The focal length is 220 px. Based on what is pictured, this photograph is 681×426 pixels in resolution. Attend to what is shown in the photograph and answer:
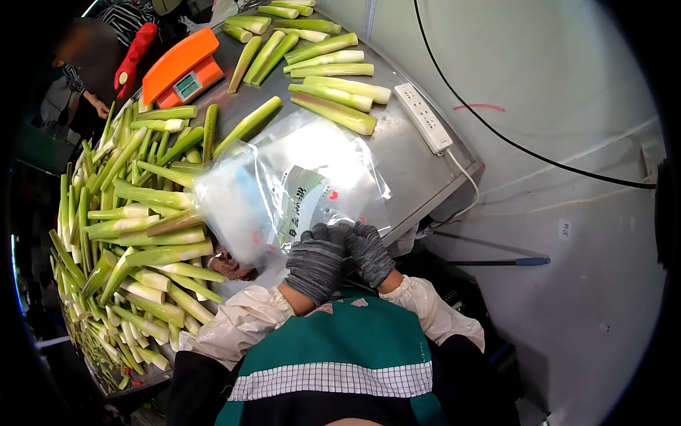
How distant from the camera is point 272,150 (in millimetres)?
470

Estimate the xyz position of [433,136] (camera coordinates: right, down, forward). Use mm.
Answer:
(232, -192, 482)

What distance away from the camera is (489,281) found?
28.96 inches

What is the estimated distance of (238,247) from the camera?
1.376ft

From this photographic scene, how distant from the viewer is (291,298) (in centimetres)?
27.6

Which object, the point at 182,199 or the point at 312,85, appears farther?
the point at 312,85

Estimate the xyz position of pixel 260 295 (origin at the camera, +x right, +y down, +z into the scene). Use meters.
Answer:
(-0.111, 0.112, 0.273)

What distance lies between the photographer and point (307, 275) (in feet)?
0.926

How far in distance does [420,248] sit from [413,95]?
101.7 cm

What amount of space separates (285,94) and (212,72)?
0.276m

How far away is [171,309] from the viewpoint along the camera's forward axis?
0.383m

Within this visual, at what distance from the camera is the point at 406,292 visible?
1.024 ft

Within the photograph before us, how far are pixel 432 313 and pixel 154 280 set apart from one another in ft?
1.991

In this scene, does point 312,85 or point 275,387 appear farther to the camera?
point 312,85

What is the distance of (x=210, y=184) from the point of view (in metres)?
0.398

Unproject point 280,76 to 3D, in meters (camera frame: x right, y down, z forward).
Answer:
(-0.177, -0.407, 0.531)

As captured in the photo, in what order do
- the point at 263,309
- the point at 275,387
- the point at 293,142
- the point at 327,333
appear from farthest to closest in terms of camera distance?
the point at 293,142 > the point at 263,309 > the point at 327,333 > the point at 275,387

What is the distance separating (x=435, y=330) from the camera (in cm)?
30.3

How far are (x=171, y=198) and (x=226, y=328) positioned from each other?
0.324 m

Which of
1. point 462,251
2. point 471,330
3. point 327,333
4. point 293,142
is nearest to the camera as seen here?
point 327,333

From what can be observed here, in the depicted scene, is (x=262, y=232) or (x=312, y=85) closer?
(x=262, y=232)

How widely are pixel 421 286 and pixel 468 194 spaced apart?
467 mm

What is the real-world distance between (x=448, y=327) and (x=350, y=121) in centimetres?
47.5
